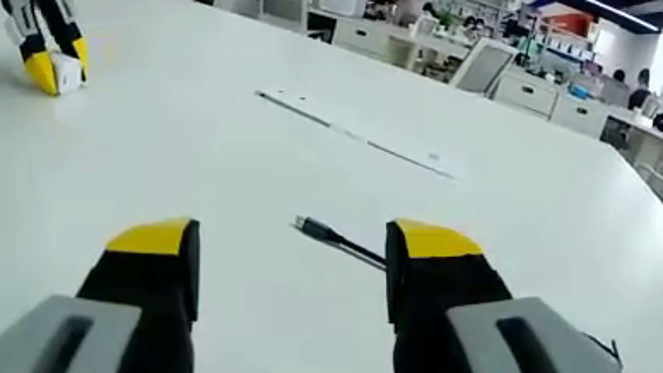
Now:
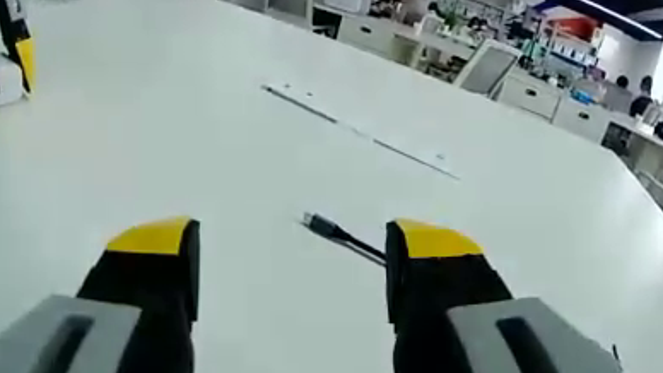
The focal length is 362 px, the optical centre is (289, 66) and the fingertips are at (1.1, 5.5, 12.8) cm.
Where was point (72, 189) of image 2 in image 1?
[71, 196]
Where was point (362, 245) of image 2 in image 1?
[356, 248]
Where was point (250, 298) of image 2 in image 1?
[243, 301]
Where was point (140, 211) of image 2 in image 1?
[140, 213]
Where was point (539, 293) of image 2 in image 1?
[538, 292]
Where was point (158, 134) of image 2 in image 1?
[153, 142]
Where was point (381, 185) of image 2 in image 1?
[376, 187]
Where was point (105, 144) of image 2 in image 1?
[102, 152]
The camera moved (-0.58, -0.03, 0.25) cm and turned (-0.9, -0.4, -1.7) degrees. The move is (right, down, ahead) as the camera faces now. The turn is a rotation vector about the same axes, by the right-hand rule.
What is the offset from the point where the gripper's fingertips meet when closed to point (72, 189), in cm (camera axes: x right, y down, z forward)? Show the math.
In image 1: (71, 196)
Lens distortion: too large to triangulate
Estimated depth ≈ 20.3 cm
Right of the camera ≈ -14.7 cm
Down from the camera ≈ 8.3 cm
From the fingertips = (right, down, depth) - fingertips = (-14.7, 8.3, 20.3) - (1.1, 5.5, 12.8) = (-15.8, 2.8, 7.5) cm
If I closed now, would that point be between the fingertips? no
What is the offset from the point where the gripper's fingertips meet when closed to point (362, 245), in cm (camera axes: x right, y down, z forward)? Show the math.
In image 1: (356, 248)
Lens distortion: too large to triangulate
Estimated depth ≈ 23.3 cm
Right of the camera ≈ 5.3 cm
Down from the camera ≈ 12.9 cm
From the fingertips = (right, down, depth) - fingertips = (5.3, 12.9, 23.3) - (1.1, 5.5, 12.8) = (4.2, 7.4, 10.5) cm
If I closed now, would that point be between the fingertips? no
